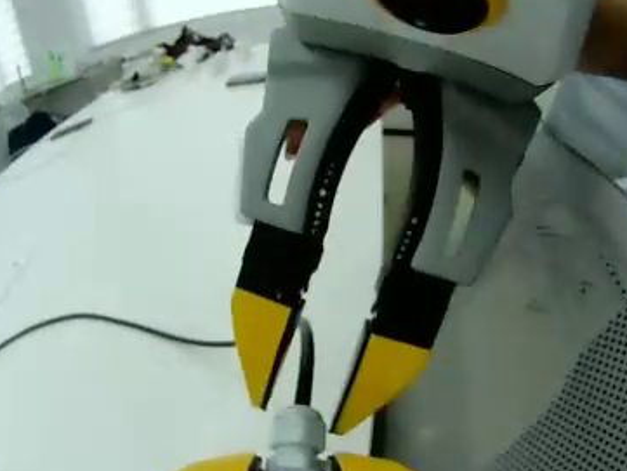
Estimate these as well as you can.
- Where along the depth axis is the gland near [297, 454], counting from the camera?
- That's 102 millimetres.
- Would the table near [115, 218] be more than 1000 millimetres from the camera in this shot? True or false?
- False
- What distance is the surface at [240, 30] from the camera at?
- 1973 millimetres, roughly.
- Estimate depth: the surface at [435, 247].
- It's 104 millimetres away.
